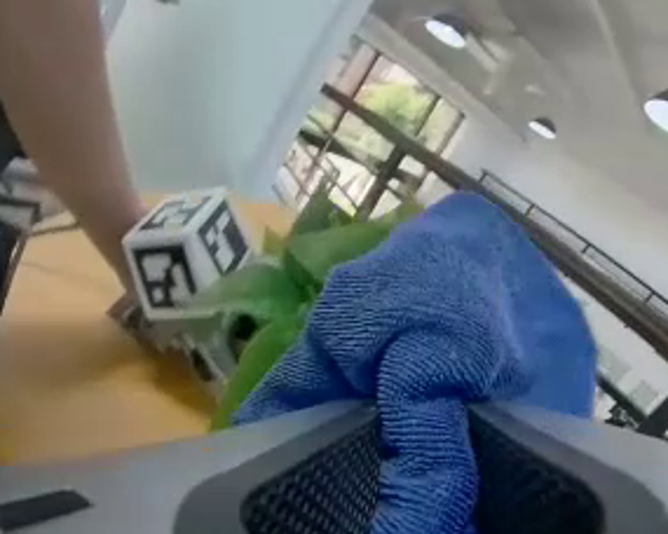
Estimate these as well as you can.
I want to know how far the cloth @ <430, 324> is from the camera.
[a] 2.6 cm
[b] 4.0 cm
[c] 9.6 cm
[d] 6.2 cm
c
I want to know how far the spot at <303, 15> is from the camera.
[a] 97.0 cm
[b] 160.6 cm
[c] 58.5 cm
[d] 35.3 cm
b
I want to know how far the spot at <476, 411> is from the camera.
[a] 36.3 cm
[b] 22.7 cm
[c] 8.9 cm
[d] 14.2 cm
c
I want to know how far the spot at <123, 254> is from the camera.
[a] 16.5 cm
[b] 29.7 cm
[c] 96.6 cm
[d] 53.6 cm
b
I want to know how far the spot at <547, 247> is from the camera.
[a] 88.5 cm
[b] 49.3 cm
a
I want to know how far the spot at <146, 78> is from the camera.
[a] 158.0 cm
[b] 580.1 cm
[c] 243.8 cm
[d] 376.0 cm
a
